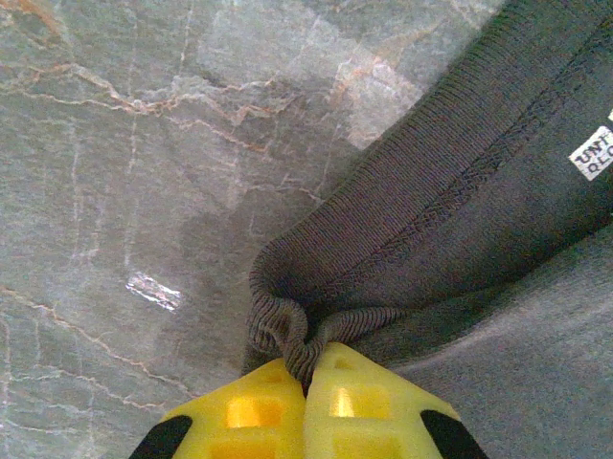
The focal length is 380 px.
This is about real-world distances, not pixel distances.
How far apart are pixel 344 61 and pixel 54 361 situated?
0.340 feet

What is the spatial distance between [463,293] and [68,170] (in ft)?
0.322

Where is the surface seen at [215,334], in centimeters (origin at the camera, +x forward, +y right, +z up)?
(9.7, -2.2, -2.7)

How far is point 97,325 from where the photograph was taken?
3.74 inches

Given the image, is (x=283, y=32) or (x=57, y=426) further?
(x=57, y=426)

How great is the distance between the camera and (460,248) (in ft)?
0.294

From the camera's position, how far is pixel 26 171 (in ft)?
0.277

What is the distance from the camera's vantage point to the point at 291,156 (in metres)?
0.086

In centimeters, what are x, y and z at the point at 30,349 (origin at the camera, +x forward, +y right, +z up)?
(9.6, -7.0, -3.1)

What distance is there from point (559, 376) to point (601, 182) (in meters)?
0.052

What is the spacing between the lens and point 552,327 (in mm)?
92

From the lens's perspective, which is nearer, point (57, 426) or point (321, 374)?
point (321, 374)

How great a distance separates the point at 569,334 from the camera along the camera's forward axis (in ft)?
0.306

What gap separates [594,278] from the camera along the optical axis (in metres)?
0.085

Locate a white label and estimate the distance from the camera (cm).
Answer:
(594, 153), 8.5 cm

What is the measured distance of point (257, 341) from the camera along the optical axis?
3.65 inches

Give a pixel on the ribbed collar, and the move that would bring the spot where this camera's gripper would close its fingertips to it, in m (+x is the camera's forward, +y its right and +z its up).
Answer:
(287, 335), offset (-0.008, -0.004, 0.011)

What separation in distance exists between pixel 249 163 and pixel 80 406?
0.264 ft
